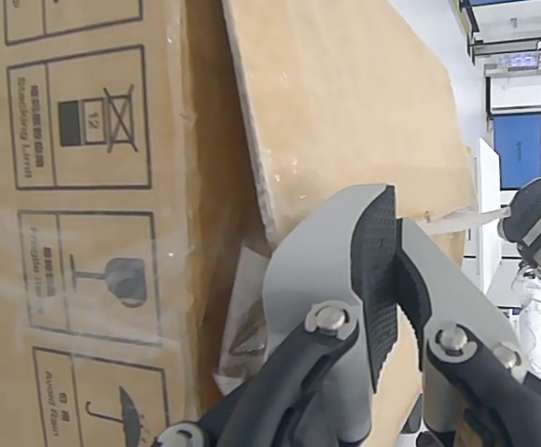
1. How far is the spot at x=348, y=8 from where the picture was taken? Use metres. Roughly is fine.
Approximately 0.17 metres.
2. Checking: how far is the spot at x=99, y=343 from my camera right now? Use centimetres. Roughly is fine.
Approximately 13 centimetres.
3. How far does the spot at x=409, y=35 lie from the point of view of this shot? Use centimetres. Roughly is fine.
Approximately 25 centimetres.
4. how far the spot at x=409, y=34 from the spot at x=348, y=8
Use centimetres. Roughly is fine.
Approximately 10 centimetres.
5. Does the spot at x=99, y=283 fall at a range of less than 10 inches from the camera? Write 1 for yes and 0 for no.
1
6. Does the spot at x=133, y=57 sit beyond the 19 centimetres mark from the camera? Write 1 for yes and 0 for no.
0
